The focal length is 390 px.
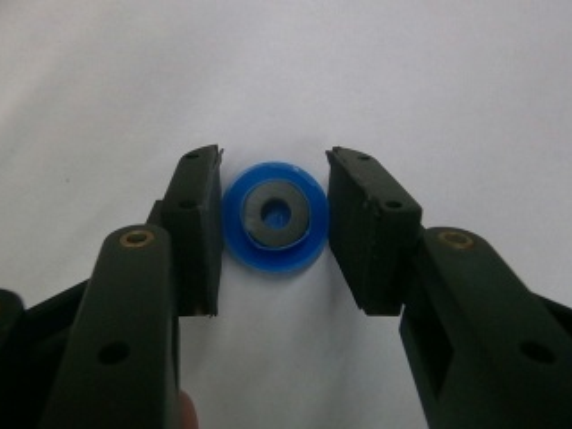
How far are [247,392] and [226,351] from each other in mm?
12

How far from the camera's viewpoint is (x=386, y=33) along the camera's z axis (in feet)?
0.415

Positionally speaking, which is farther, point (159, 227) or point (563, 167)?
point (563, 167)

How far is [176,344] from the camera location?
0.206 ft

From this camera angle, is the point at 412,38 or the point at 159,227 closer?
the point at 159,227

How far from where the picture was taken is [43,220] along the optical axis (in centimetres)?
10.2

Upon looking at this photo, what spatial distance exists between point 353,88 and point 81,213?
0.088 metres

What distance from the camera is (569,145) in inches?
5.07

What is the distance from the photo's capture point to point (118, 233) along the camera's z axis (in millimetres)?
75

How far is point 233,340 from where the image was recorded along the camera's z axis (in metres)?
0.104

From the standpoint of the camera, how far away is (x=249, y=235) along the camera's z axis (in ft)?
0.321

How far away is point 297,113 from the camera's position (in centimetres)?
11.7

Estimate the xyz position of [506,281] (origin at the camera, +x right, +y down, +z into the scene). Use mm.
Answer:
(37, 11, 68)

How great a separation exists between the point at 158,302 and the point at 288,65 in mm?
88

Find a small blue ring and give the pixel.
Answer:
(276, 215)

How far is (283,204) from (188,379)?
0.053 meters

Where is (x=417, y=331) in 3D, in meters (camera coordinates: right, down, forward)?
(0.026, 0.023, 0.078)
